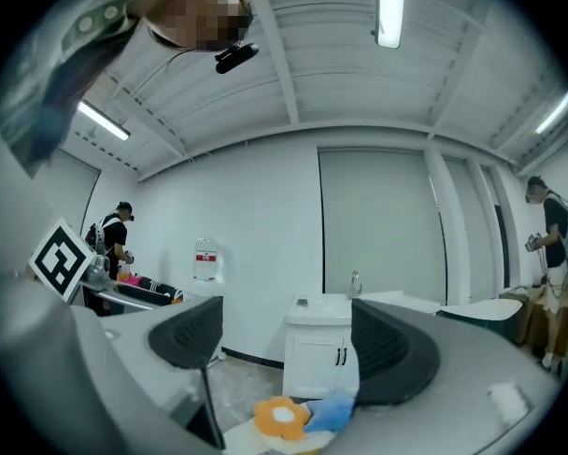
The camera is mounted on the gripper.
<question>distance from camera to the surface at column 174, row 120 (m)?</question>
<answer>Roughly 1.40m</answer>
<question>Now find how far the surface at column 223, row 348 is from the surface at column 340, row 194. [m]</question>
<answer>Roughly 2.12m</answer>
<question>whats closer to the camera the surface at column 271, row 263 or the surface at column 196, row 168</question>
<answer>The surface at column 271, row 263</answer>
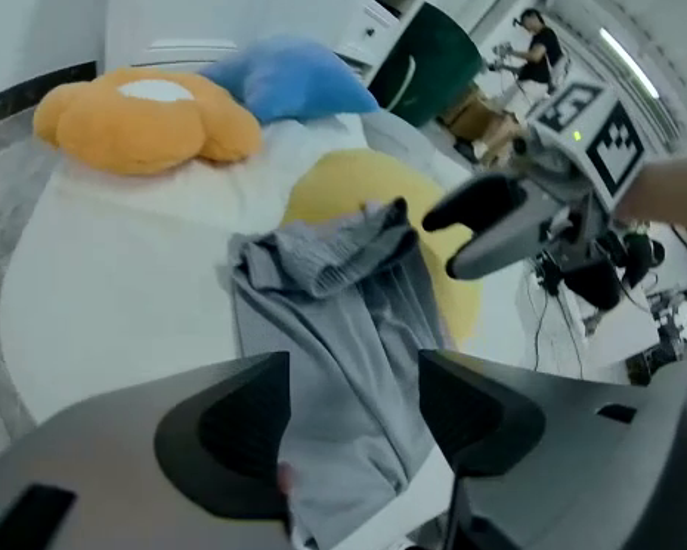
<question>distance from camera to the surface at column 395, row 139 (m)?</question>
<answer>Roughly 0.47m</answer>
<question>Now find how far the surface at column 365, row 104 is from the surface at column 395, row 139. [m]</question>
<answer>Roughly 0.15m</answer>
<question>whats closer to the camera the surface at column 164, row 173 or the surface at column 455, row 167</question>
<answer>The surface at column 164, row 173</answer>
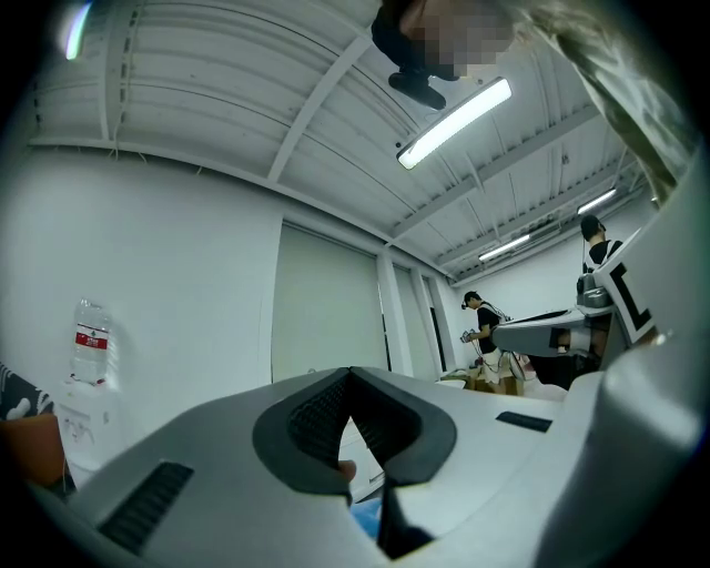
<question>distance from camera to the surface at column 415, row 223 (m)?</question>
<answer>Roughly 2.25m</answer>
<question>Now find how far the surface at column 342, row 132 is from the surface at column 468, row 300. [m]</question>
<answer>Roughly 2.44m</answer>
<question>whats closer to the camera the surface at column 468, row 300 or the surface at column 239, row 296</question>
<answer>The surface at column 239, row 296</answer>
